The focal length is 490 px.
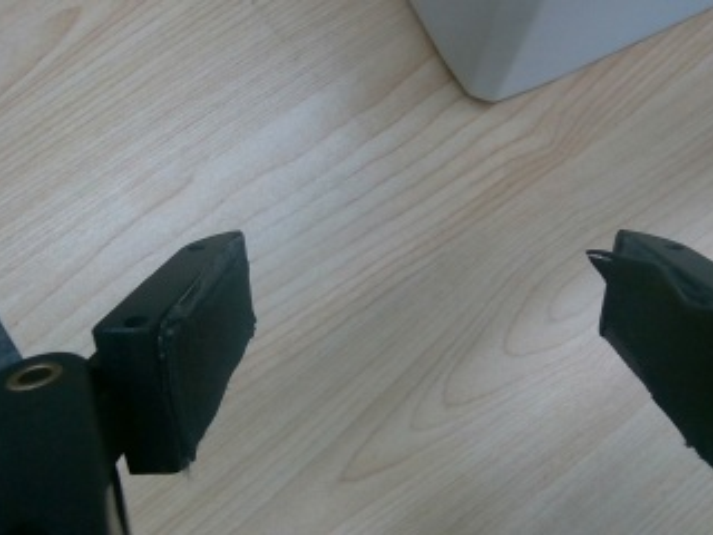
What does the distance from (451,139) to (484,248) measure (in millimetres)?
48

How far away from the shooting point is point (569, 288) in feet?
0.609

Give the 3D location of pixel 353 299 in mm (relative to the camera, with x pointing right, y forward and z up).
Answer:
(-1, 190, -13)

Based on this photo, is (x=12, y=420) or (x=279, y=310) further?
(x=279, y=310)

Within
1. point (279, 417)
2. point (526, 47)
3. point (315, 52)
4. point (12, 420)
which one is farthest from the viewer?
point (315, 52)

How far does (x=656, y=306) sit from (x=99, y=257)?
19.3cm

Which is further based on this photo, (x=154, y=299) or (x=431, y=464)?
(x=431, y=464)

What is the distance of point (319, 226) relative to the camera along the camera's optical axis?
19.6 centimetres

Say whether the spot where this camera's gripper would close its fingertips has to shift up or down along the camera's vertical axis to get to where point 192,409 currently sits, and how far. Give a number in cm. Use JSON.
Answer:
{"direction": "down", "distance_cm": 2.1}

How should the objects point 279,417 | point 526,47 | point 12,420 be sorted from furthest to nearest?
1. point 279,417
2. point 526,47
3. point 12,420

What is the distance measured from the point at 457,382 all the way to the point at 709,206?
12.8 centimetres

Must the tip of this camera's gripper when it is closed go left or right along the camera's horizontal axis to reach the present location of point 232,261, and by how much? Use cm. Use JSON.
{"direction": "left", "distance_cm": 4.3}

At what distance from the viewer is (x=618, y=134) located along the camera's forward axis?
196mm

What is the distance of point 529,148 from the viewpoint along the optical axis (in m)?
0.197

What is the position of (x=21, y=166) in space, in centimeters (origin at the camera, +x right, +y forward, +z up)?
(-13.6, 20.7, 4.1)

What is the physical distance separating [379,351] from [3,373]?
12.8 cm

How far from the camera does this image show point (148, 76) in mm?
212

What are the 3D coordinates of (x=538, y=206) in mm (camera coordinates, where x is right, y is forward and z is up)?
(74, 192, 25)

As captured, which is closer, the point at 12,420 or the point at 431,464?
the point at 12,420

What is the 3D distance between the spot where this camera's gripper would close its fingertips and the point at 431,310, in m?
0.079

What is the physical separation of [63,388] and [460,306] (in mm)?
143

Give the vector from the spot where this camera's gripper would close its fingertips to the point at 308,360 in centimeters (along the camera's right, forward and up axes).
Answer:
(-3.6, 7.6, -3.3)

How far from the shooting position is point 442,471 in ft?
0.579

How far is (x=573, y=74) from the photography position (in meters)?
0.201

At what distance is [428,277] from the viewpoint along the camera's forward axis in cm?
19.0

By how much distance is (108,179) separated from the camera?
20.4cm

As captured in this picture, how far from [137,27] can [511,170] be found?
17.3 cm
